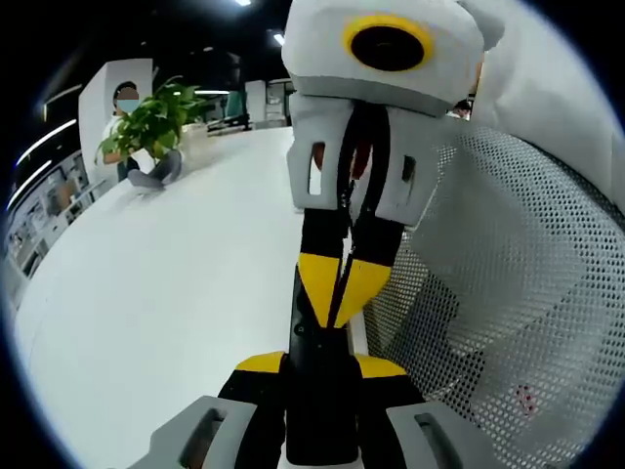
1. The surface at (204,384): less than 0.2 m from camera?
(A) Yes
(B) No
A
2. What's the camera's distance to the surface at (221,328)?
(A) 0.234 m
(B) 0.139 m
B
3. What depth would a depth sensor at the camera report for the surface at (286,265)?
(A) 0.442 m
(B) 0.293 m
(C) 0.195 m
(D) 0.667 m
C
